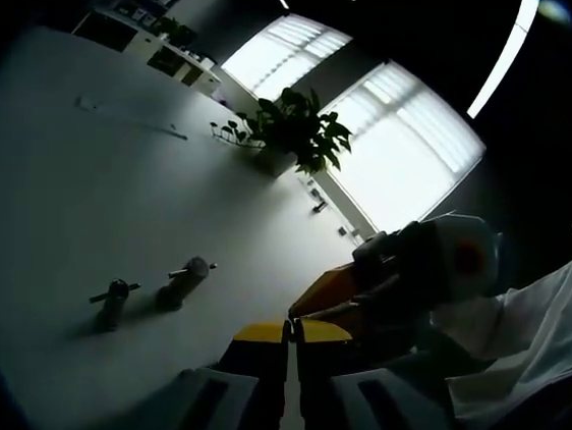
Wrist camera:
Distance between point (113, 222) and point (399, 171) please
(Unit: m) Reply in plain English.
Straight line: 2.49 metres.
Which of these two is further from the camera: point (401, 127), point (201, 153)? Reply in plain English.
Point (401, 127) lies farther out.
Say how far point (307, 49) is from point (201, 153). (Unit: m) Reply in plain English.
Best guess: 3.42 metres.
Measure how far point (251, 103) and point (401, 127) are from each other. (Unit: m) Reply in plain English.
Looks like 2.20 metres.
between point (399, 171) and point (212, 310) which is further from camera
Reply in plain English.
Point (399, 171).
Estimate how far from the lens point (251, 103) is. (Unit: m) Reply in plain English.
I'd estimate 3.00 metres.
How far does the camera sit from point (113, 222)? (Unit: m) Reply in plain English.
The depth is 0.18 metres.
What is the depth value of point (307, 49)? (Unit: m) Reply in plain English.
Depth: 2.69 metres.
